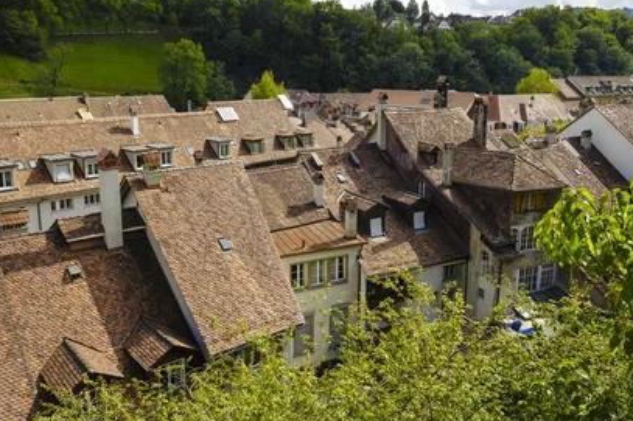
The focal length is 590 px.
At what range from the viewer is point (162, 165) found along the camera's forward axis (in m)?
45.5

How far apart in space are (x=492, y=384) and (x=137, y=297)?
45.9ft

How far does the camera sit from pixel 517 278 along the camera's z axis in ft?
98.6

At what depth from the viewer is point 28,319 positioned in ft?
60.2

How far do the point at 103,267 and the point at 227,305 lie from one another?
4.63 metres

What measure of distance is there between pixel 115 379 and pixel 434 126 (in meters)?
24.2

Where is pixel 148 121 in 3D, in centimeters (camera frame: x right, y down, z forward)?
(-1399, -740, 4888)

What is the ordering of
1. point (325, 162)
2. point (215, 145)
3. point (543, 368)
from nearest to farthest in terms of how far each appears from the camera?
point (543, 368), point (325, 162), point (215, 145)

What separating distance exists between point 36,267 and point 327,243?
1162cm

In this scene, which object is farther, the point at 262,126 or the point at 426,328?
the point at 262,126

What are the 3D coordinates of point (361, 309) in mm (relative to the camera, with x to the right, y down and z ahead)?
(1054, 2321, 14064)

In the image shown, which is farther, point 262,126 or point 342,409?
point 262,126

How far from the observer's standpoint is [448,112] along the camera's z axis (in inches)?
1455

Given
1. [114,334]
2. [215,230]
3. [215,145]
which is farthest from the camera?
[215,145]

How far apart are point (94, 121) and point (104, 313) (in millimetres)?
30168

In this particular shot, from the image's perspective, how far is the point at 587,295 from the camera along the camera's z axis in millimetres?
12908

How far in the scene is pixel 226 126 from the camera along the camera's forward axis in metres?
52.2

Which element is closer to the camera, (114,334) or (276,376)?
(276,376)

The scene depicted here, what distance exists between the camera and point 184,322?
67.1 feet

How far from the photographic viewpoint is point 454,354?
36.7 feet

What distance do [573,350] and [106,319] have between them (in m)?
14.5

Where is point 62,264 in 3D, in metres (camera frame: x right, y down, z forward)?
(-8.73, 1.86, 20.46)

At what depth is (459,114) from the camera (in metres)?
37.2
